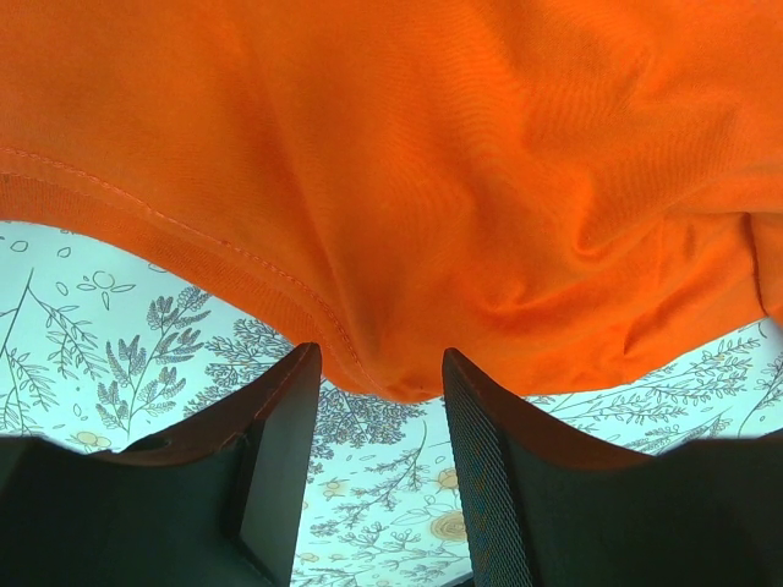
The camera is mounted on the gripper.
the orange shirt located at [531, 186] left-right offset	4.7 centimetres to the right.
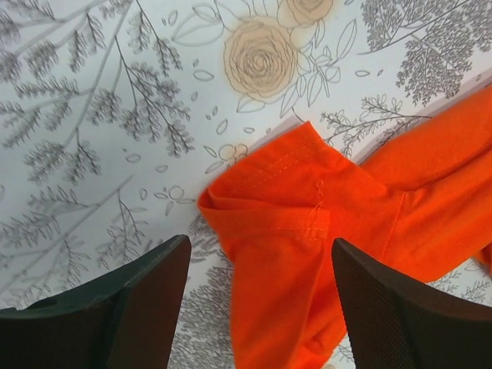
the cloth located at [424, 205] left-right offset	9.6 centimetres to the right.
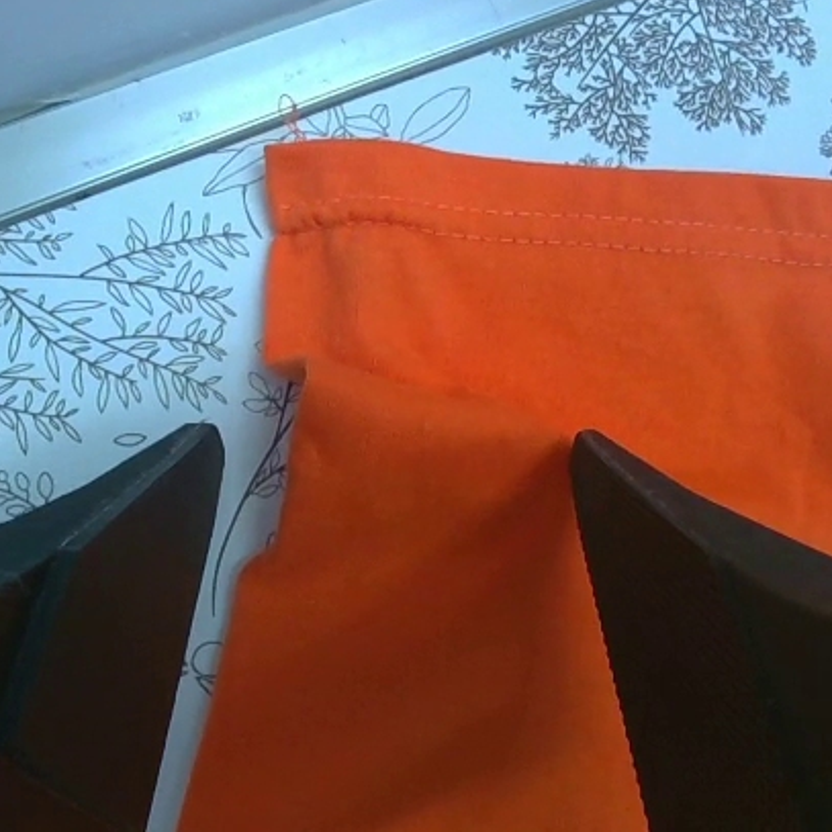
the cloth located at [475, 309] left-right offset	1.7 centimetres to the right.
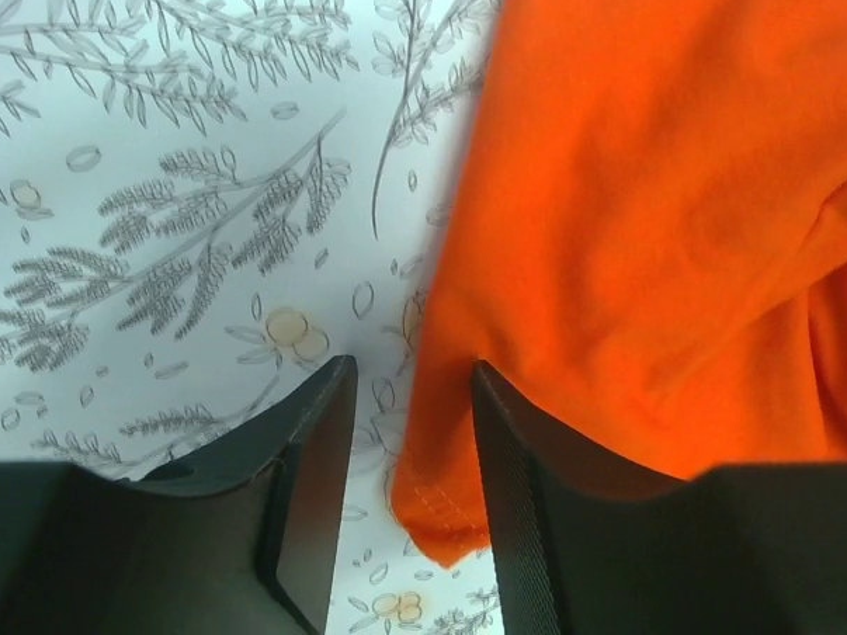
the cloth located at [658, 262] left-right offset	6.4 centimetres to the right.
